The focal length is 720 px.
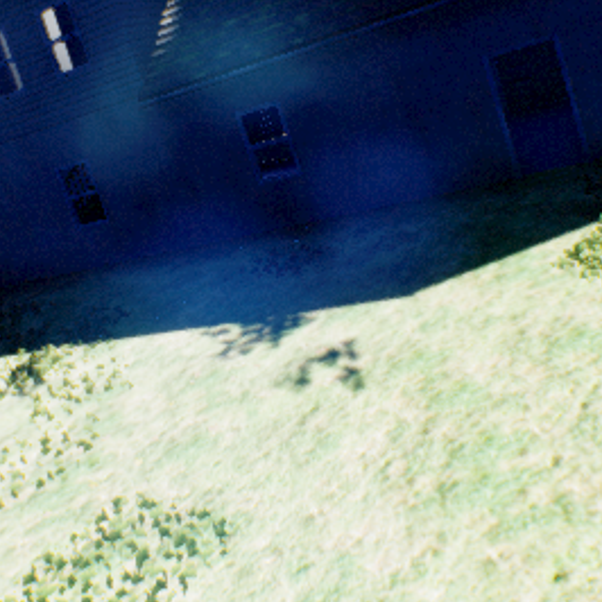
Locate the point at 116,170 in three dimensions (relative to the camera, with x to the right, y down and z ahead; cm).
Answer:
(-421, -297, 1586)

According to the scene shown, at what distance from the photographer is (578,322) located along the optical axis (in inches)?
289

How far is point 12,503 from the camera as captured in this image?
7261 millimetres

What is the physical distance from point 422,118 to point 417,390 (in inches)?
295

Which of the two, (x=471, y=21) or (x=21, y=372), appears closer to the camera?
(x=21, y=372)

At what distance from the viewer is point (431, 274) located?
974 cm

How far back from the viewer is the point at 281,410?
24.3ft

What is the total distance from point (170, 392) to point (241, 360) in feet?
2.97

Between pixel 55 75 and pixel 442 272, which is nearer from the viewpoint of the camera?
pixel 442 272

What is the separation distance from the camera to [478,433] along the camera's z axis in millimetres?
6098

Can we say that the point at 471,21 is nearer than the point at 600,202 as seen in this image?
No

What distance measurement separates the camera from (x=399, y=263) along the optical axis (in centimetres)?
1056

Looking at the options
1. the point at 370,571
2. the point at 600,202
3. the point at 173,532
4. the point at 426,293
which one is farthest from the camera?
the point at 600,202

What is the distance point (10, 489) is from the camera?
7.54m

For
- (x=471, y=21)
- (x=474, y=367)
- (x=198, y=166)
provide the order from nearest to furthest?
1. (x=474, y=367)
2. (x=471, y=21)
3. (x=198, y=166)

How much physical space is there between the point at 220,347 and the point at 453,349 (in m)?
3.23

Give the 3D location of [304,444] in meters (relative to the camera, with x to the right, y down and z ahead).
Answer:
(-0.01, 1.19, 6.70)

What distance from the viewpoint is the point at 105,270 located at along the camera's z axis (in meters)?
16.5

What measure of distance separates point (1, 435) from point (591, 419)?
21.7 feet

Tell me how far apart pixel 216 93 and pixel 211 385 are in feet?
25.6

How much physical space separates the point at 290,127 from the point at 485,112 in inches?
145

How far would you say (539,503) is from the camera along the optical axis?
517 cm

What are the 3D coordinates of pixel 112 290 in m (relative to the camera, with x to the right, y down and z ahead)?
(-3.80, -0.26, 14.35)
